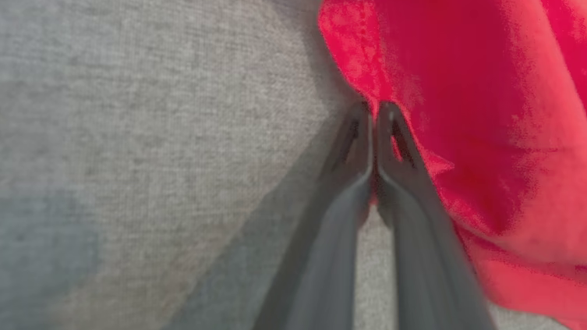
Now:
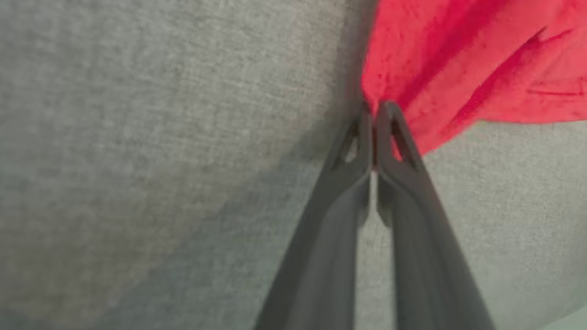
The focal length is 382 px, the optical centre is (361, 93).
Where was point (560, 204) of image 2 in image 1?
out of view
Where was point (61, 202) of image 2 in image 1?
out of view
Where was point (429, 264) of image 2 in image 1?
on the gripper
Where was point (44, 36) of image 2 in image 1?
out of view
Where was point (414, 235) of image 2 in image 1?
on the gripper
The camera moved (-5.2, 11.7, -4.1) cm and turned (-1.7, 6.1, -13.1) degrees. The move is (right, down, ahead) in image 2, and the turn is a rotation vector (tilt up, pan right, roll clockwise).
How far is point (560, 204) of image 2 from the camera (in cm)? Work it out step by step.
In image 1: out of view, so can't triangulate
Estimated depth ≈ 22.2 cm
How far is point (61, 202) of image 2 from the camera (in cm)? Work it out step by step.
In image 1: out of view, so can't triangulate
Estimated depth ≈ 6.5 cm
